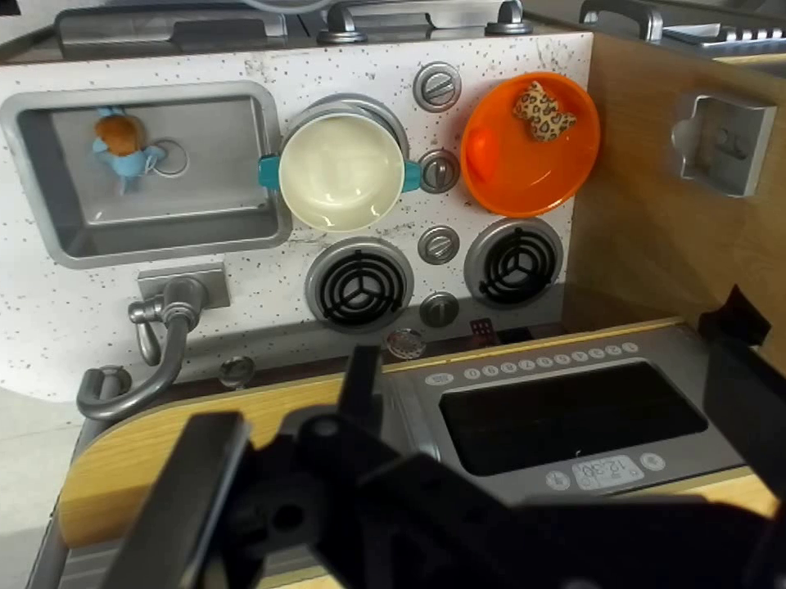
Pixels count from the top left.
Prompt: After the wrist spins the camera 180 degrees about its viewing axis, where does the toy microwave at (577, 417) appear, right or left?
A. left
B. right
Response: A.

Prompt: Would shoving the toy microwave at (577, 417) leftward bring it closer to the middle of the picture?
A. yes
B. no
Response: A.

